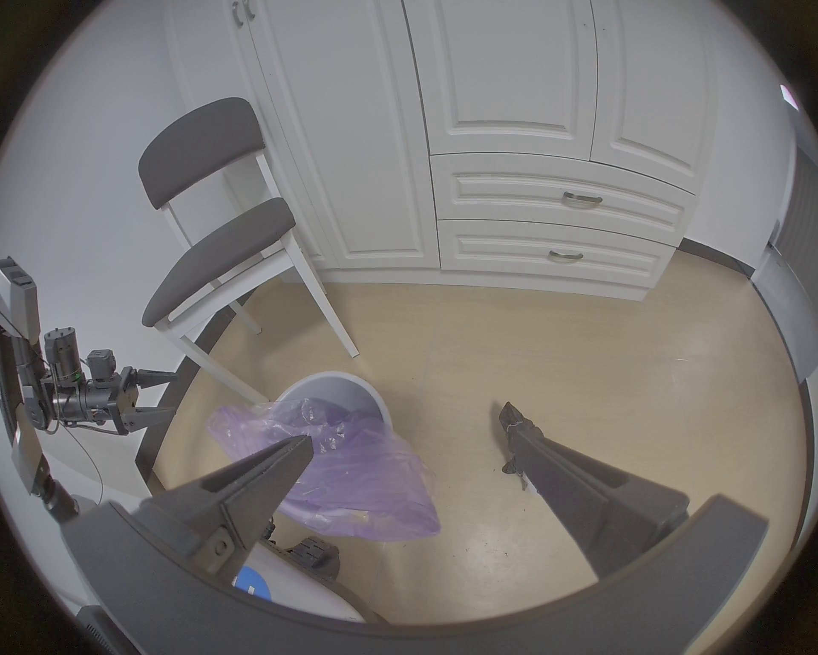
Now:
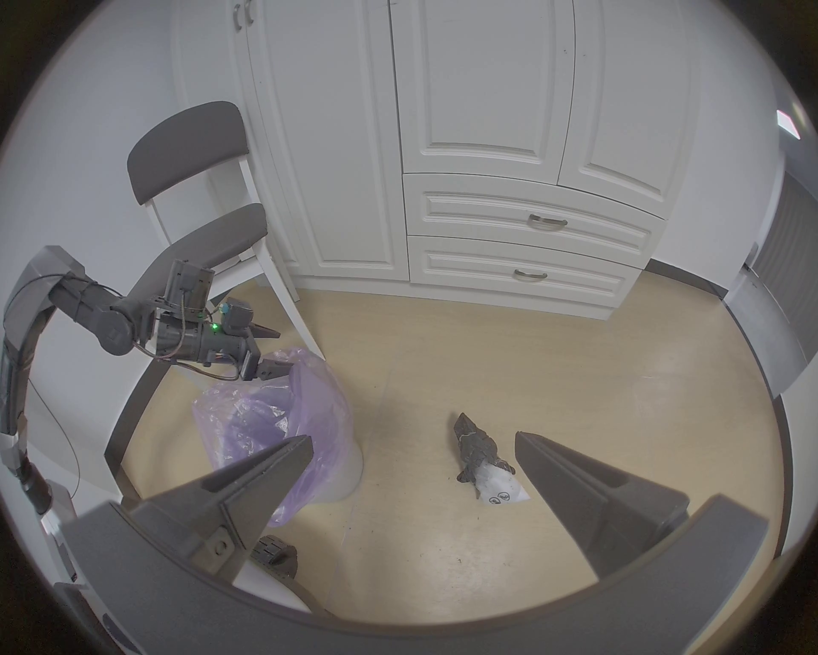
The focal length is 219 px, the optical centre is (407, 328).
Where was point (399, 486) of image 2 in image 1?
[443, 480]
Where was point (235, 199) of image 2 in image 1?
[254, 195]
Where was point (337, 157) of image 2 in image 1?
[358, 144]
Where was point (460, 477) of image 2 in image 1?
[506, 469]
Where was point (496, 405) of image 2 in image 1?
[538, 392]
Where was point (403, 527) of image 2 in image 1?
[448, 522]
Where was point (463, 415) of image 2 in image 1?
[508, 404]
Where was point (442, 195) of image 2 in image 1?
[472, 176]
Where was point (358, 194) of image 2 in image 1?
[383, 180]
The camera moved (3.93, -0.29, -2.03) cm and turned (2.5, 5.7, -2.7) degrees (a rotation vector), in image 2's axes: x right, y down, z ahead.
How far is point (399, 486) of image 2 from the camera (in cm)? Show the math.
In image 1: (443, 480)
Lens distortion: too large to triangulate
Depth by eye ≈ 42.7 cm
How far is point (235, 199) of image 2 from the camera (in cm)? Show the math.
In image 1: (254, 195)
Lens distortion: too large to triangulate
Depth by eye ≈ 60.4 cm
